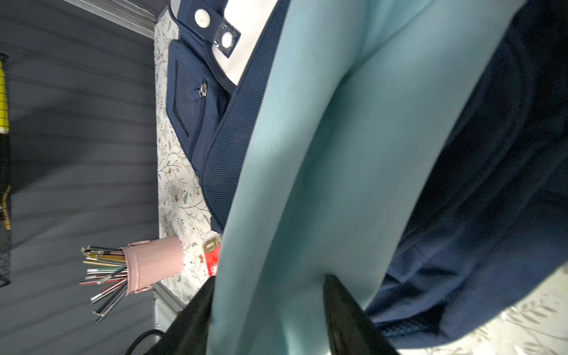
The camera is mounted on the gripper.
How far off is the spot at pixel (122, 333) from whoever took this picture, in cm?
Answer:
56.7 cm
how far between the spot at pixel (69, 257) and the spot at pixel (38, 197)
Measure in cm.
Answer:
15.2 cm
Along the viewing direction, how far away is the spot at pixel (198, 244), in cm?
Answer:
44.0 cm
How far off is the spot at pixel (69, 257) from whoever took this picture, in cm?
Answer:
49.2 cm
